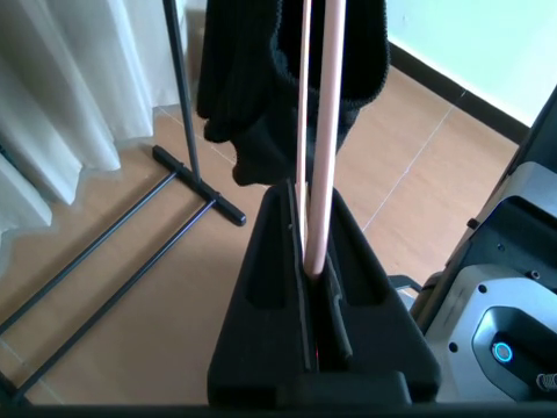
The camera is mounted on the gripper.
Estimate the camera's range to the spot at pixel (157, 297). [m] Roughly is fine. roughly 1.0 metres
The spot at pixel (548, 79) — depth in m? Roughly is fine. roughly 1.2 metres
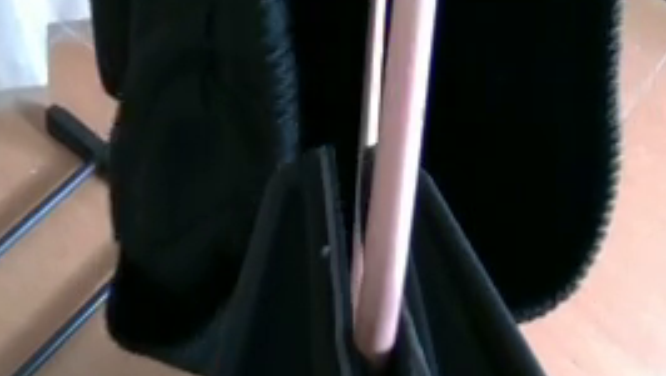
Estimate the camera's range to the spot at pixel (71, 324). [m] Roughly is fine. roughly 1.1 metres
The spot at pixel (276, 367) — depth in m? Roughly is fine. roughly 0.1 metres
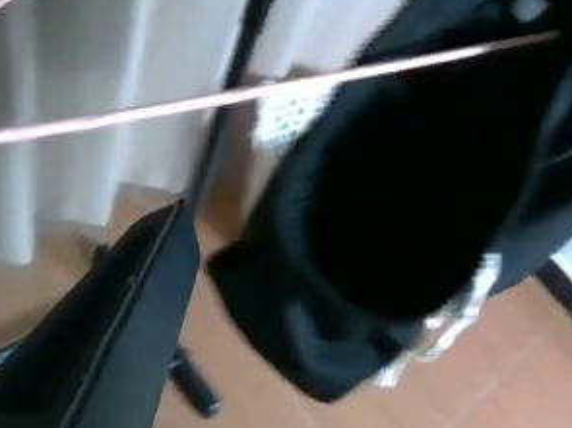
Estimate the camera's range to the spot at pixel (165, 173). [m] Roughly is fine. roughly 1.4 metres
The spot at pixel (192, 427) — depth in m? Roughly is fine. roughly 1.1 metres
